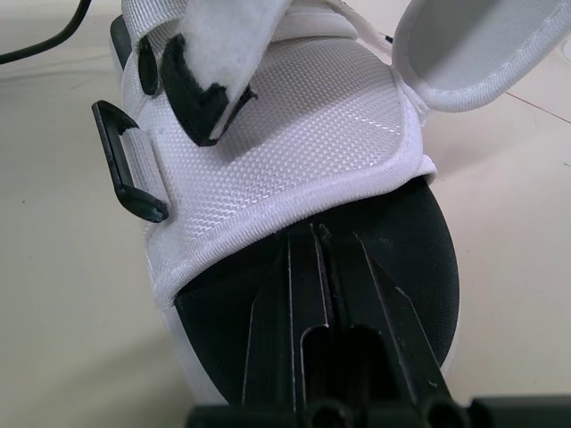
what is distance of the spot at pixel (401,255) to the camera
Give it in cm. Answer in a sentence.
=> The range from the camera to the spot at pixel (401,255) is 10.7 cm.
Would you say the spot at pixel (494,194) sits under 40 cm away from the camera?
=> yep
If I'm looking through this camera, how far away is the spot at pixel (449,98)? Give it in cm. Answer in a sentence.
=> The range from the camera to the spot at pixel (449,98) is 10.7 cm.
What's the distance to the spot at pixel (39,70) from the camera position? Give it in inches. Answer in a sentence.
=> The camera is separated from the spot at pixel (39,70) by 8.0 in.
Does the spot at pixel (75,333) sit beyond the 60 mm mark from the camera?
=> yep
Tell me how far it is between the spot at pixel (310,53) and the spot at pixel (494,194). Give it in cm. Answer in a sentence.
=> Measured point to point, the spot at pixel (310,53) and the spot at pixel (494,194) are 9.9 cm apart.
